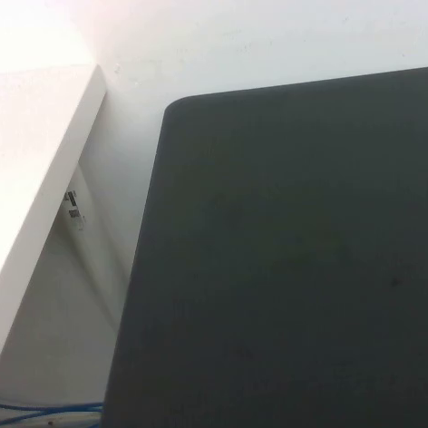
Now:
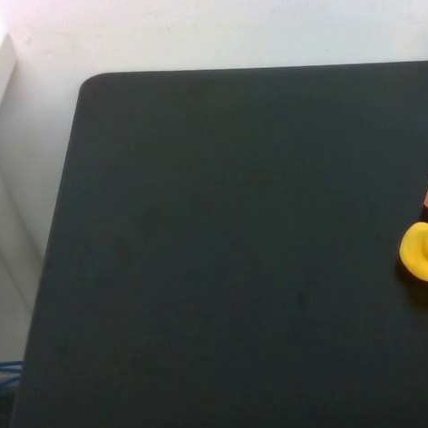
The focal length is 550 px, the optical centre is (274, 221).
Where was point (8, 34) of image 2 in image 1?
[98, 65]
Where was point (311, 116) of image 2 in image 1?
[391, 115]
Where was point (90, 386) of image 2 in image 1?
[183, 367]
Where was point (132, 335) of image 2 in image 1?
[223, 319]
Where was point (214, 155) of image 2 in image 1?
[295, 156]
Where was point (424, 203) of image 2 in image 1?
out of view
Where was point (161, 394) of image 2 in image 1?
[255, 374]
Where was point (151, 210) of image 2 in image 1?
[236, 207]
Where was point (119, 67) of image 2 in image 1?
[200, 90]
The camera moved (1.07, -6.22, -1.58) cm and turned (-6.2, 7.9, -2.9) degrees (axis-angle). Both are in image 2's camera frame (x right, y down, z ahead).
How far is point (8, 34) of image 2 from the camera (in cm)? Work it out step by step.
In image 1: (98, 65)
Lens distortion: small
With the camera's turn undone = (98, 65) rotated by (6.2, -7.9, 2.9) degrees = (11, -25)
Shift in y = -25 - 34 = -59 px
Pixels from centre = -25 - 221 = -246 px
Depth = (focal length · move down - pixels from centre · move ahead) / shift = (550 · (-6.22) - (-246) · (-1.58)) / (-59) = (-3421 - 388.68) / (-59) = -3809.68 / (-59) = 64.6 cm
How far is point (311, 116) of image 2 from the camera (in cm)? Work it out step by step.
In image 1: (391, 115)
Lens distortion: small
With the camera's turn undone = (391, 115) rotated by (6.2, -7.9, 2.9) degrees = (322, 59)
Shift in y = 59 - 116 = -57 px
Pixels from centre = 59 - 221 = -162 px
Depth = (focal length · move down - pixels from centre · move ahead) / shift = (550 · (-6.22) - (-162) · (-1.58)) / (-57) = (-3421 - 255.96) / (-57) = -3676.96 / (-57) = 64.5 cm
